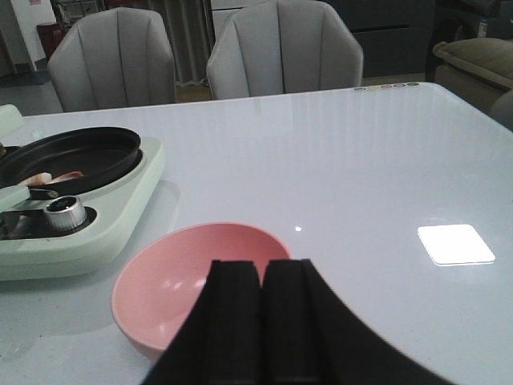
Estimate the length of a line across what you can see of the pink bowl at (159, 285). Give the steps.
Physical size ≈ 13.3 cm
Edges: (119, 327), (252, 226)
Apparent size = √((252 - 119)² + (327 - 226)²) = 167 px
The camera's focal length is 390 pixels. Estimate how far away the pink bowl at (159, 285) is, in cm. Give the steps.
Depth = focal length × physical size / apparent size = 390 × 13.3 / 167 = 31.1 cm
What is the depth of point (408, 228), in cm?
42.0
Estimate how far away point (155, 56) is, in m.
1.479
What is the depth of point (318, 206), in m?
0.473
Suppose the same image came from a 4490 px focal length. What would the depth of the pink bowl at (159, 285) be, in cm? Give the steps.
Depth = focal length × physical size / apparent size = 4490 × 13.3 / 167 = 357.6 cm
